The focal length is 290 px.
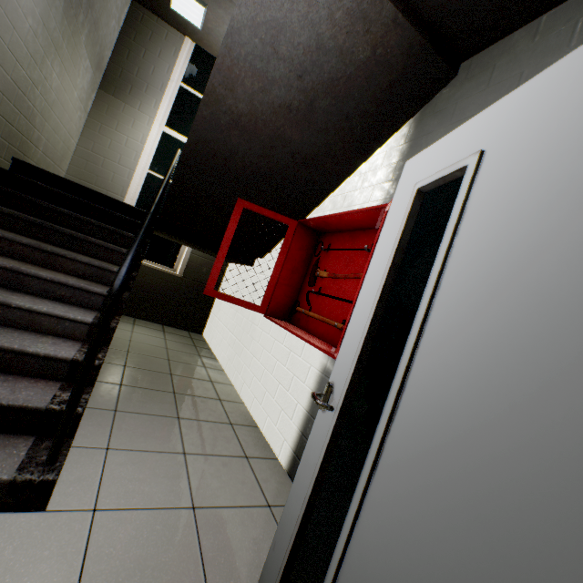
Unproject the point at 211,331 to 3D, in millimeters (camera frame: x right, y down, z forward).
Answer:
(-1520, 756, 5559)

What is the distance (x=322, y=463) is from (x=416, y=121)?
2.53 meters

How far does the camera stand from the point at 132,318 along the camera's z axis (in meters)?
5.37

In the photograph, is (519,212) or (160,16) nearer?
(519,212)

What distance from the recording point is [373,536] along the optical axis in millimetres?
746

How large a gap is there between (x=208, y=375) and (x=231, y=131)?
9.46 feet

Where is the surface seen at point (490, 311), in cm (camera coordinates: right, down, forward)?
(44, 5, 65)

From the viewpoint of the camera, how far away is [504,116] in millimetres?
823

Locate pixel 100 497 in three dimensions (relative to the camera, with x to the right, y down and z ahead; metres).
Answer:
(-1.01, 1.09, 1.54)

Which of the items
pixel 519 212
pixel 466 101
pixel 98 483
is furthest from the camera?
pixel 466 101

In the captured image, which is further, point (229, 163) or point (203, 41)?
point (203, 41)

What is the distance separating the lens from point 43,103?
3314mm

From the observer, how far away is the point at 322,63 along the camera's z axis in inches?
83.3

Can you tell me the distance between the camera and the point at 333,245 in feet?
9.17

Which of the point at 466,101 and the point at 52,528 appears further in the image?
the point at 466,101

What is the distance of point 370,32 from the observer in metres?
1.94

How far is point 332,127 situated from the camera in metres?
2.53

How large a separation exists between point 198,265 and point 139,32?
4026mm

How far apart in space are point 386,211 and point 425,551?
5.13ft

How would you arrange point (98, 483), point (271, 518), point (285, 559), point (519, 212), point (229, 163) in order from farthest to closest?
point (229, 163), point (271, 518), point (98, 483), point (285, 559), point (519, 212)

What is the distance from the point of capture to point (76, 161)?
15.7 ft

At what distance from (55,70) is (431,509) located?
196 inches

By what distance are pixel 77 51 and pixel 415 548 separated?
554 centimetres
